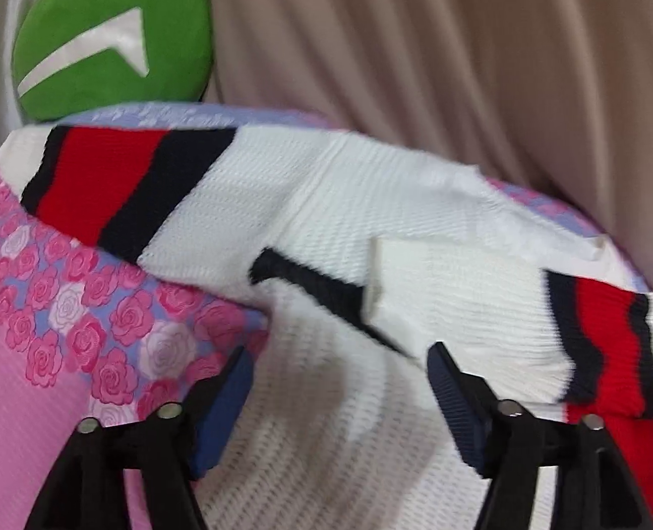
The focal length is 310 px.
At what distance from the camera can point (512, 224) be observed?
0.804ft

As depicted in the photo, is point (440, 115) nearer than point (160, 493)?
No

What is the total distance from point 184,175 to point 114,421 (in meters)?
0.178

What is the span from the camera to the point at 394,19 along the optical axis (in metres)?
0.238

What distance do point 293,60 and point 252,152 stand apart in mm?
165

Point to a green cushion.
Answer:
(113, 34)

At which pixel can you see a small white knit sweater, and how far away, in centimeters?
(319, 200), 22.1 centimeters

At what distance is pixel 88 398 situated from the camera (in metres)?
0.126

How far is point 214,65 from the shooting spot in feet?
1.132

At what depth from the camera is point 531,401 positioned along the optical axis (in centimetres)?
15.0

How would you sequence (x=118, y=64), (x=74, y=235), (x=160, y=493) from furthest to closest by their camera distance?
(x=118, y=64) → (x=74, y=235) → (x=160, y=493)

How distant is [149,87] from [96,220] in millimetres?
232

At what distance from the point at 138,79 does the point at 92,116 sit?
0.086 metres

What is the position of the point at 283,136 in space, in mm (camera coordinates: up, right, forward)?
(111, -38, 252)

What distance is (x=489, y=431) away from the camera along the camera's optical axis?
67 mm

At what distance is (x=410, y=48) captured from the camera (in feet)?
0.843

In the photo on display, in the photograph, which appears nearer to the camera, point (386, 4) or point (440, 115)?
point (386, 4)

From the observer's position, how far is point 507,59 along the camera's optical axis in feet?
0.717

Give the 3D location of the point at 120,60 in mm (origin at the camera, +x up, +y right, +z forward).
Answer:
(263, -268, 271)
